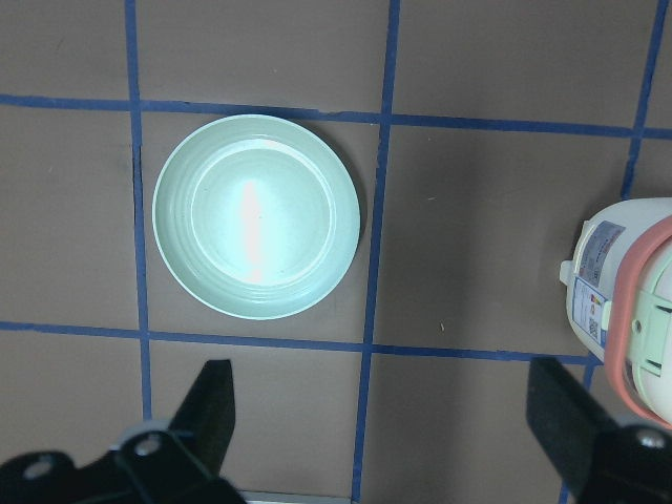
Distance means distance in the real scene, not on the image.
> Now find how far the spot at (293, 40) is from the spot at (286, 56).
0.6 inches
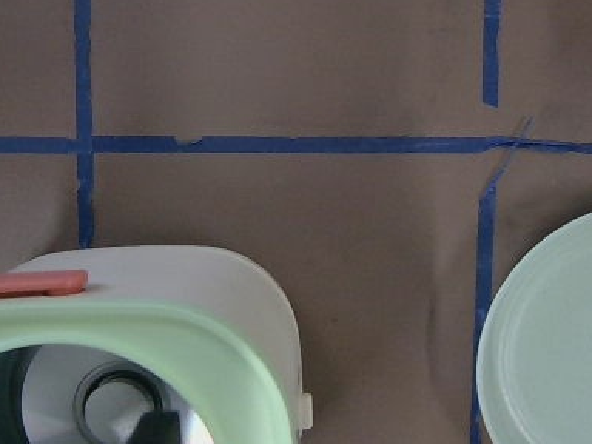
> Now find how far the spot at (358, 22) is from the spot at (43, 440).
11.9 inches
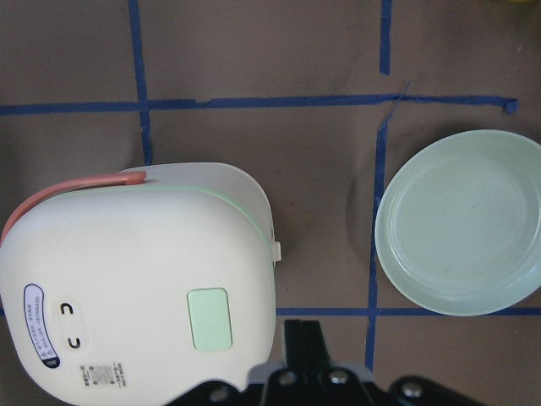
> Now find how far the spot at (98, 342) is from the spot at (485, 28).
16.8 inches
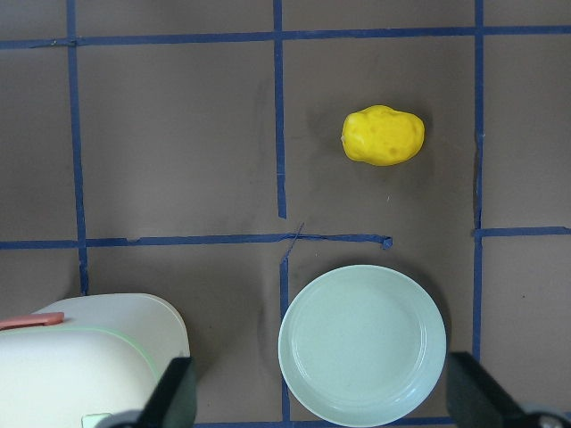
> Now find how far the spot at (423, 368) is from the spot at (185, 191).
14.2 inches
